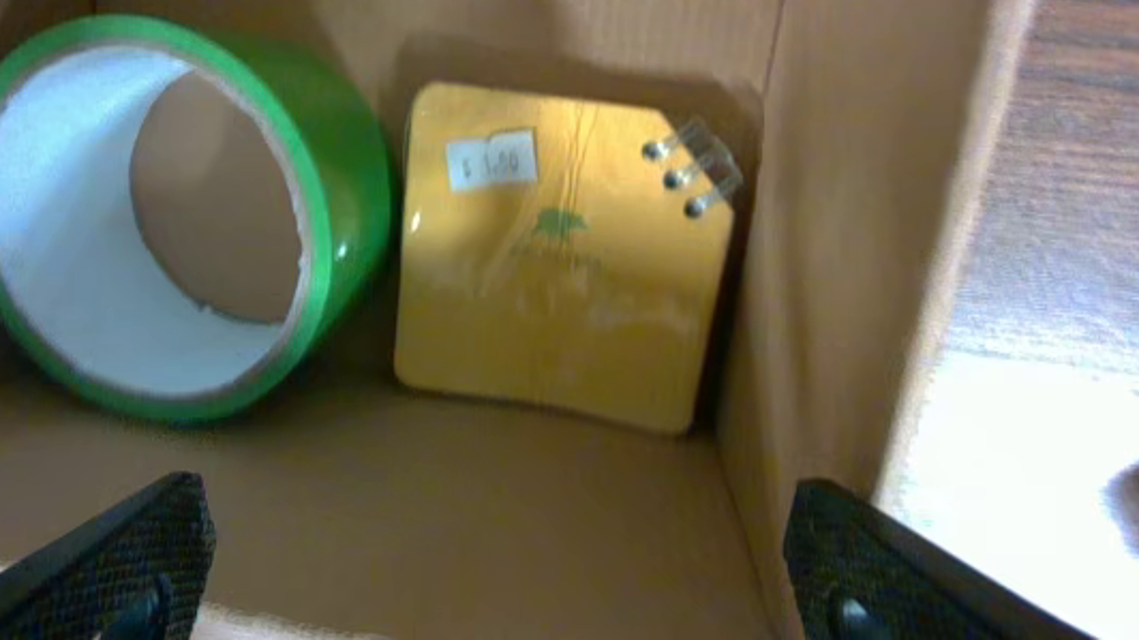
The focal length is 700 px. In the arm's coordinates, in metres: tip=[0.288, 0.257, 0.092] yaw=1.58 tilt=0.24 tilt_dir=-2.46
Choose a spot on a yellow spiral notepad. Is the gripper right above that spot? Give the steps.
Yellow spiral notepad: at (566, 210)
Where the gripper would land: (554, 308)
Error right in the image ~ 0.002 m
Error up in the image ~ 0.026 m
Image right, in the arm's axes = (cos(yaw), sin(yaw)) = (cos(1.58), sin(1.58)) = (-0.009, 1.000)
Image up, in the arm's axes = (-sin(yaw), cos(yaw)) = (-1.000, -0.009)
Move = error right * image right + error up * image up = 0.002 * (-0.009, 1.000) + 0.026 * (-1.000, -0.009) = (-0.026, 0.002) m
Target = tip + move = (0.288, 0.257) + (-0.026, 0.002) = (0.262, 0.259) m
Distance to move = sqrt((-0.026)**2 + 0.002**2) = 0.026 m
Lined up (within 0.02 m)? 0.026 >= 0.02, so no
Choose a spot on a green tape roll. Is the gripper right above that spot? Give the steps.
Green tape roll: at (168, 360)
Where the gripper would land: (554, 308)
Error right in the image ~ -0.096 m
Error up in the image ~ -0.012 m
Image right, in the arm's axes = (cos(yaw), sin(yaw)) = (cos(1.58), sin(1.58)) = (-0.009, 1.000)
Image up, in the arm's axes = (-sin(yaw), cos(yaw)) = (-1.000, -0.009)
Move = error right * image right + error up * image up = -0.096 * (-0.009, 1.000) + (-0.012) * (-1.000, -0.009) = (0.013, -0.096) m
Target = tip + move = (0.288, 0.257) + (0.013, -0.096) = (0.301, 0.161) m
Distance to move = sqrt(0.013**2 + (-0.096)**2) = 0.097 m
Lined up (within 0.02 m)? 0.097 >= 0.02, so no
